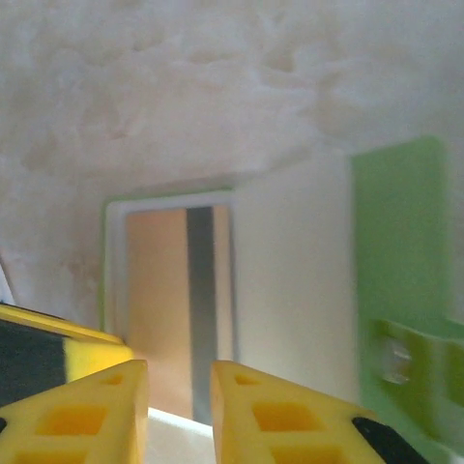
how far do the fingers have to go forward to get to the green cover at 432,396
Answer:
The forward offset of the green cover at 432,396 from the gripper's fingertips along the gripper's pointing direction is 15 mm.
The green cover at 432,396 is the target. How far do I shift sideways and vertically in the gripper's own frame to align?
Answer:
To center the green cover at 432,396 on the tool axis, the gripper moves 79 mm right and 24 mm down.
